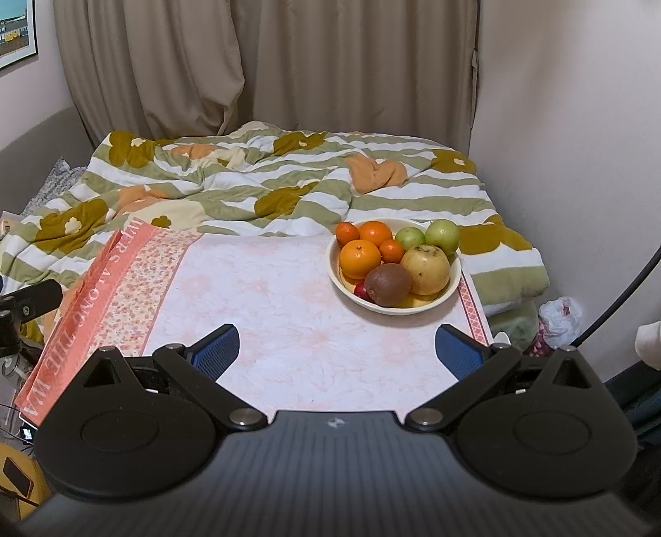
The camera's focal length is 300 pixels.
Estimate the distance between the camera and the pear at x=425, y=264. approx. 39.6 cm
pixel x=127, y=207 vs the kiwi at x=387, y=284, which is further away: pixel x=127, y=207
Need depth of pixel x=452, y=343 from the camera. approx. 11.6 cm
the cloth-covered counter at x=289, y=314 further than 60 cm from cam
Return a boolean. false
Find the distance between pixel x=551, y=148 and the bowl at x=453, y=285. approx. 72.9 cm
